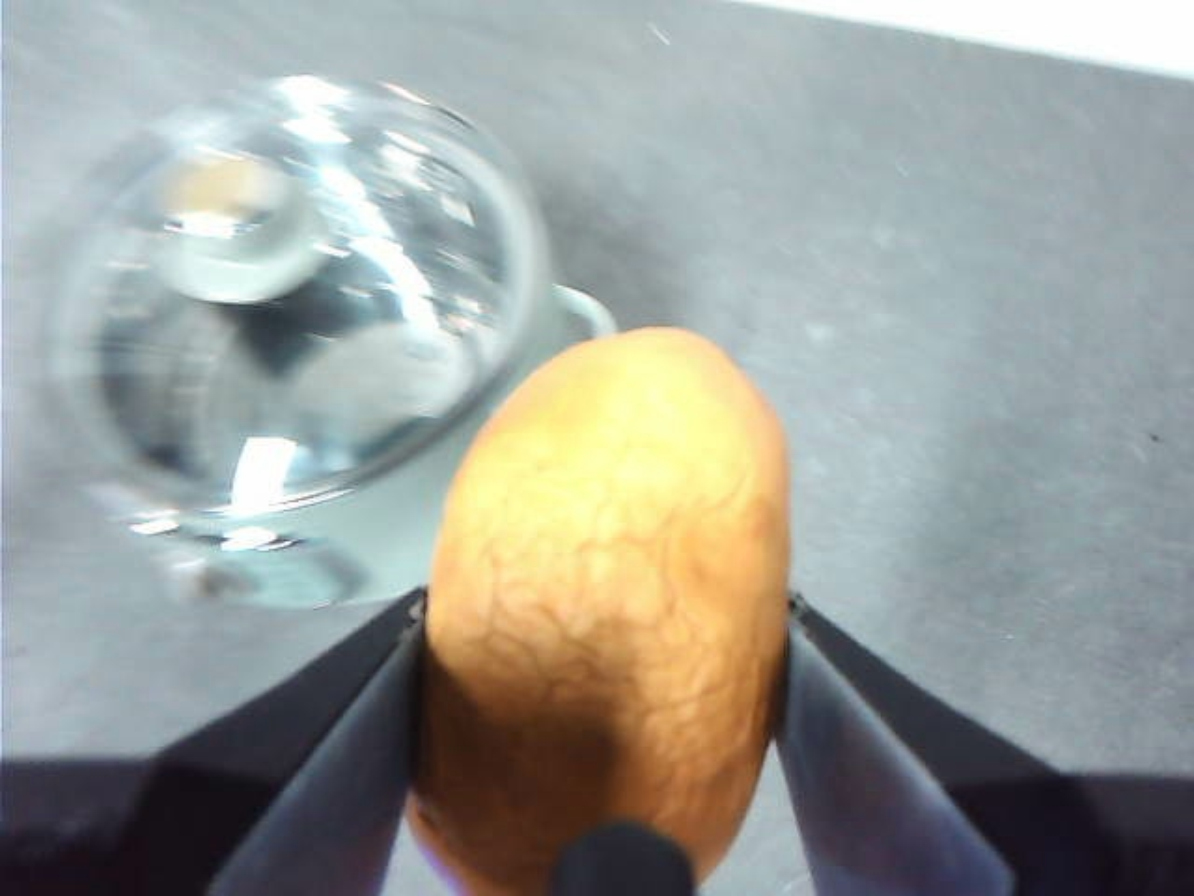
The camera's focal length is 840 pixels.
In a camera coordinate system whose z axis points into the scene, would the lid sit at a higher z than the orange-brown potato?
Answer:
yes
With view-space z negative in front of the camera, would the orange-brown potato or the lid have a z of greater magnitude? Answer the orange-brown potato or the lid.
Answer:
the lid
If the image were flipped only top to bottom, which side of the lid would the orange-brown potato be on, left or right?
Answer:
right
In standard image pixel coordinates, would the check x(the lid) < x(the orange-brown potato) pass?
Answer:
yes
